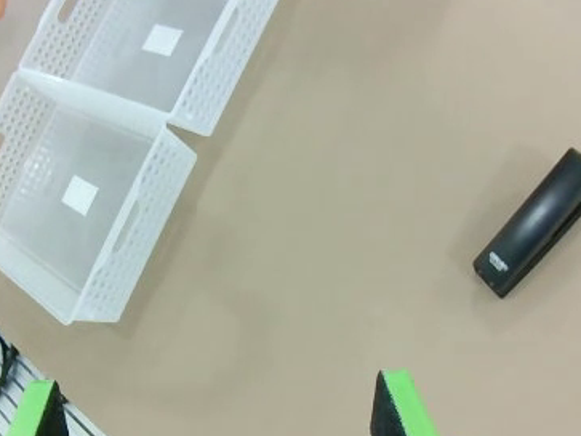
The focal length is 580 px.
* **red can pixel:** Not found
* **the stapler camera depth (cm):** 38.6
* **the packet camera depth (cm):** Not in view
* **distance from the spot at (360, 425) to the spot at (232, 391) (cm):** 12.1
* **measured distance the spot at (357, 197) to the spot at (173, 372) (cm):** 23.4
